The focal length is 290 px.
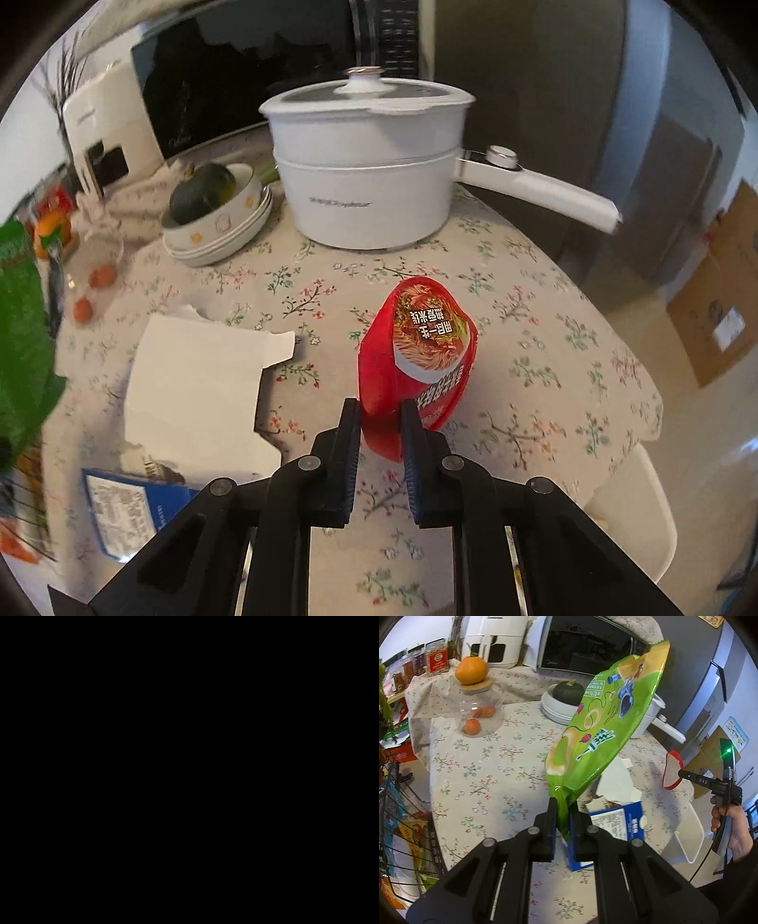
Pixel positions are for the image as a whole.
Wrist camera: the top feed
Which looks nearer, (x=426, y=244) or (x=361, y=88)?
(x=361, y=88)

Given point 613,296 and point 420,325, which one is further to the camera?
point 613,296

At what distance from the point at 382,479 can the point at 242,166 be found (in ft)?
1.345

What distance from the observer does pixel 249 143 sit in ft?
1.238

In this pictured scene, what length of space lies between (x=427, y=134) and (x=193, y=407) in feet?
0.984

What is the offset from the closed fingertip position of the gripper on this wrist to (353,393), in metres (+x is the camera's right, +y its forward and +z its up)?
(-0.023, 0.105, -0.013)

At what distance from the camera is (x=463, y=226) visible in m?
0.357

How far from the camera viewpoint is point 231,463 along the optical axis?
18.5 centimetres

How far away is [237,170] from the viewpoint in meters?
0.320

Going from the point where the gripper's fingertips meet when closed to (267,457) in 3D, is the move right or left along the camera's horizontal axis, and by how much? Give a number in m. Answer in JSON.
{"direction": "left", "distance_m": 0.085}

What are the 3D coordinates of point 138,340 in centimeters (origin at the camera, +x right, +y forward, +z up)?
(-30.2, 27.1, -0.9)

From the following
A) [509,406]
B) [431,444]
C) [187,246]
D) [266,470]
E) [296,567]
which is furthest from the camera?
[187,246]

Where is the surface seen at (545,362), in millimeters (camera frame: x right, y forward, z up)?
(154, 242, -27)

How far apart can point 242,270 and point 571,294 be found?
0.396m

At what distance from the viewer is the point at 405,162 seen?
23.0cm

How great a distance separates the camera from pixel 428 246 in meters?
0.335

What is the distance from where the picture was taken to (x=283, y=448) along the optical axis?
8.19 inches

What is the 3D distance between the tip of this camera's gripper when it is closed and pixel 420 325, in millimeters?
43

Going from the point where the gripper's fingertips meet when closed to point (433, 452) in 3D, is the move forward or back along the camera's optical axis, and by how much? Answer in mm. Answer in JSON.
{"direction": "back", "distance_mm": 43}

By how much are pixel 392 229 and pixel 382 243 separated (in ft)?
0.068

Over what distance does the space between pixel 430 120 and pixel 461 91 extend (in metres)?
0.108

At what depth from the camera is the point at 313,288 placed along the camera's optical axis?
0.300 metres

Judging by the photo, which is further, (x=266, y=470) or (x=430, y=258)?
(x=430, y=258)

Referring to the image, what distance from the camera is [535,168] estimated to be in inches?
15.87

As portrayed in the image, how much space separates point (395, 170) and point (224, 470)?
0.290m

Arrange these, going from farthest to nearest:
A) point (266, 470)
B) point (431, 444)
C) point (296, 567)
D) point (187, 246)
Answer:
1. point (187, 246)
2. point (266, 470)
3. point (431, 444)
4. point (296, 567)

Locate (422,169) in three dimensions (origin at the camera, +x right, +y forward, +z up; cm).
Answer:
(4.0, 24.3, 15.5)
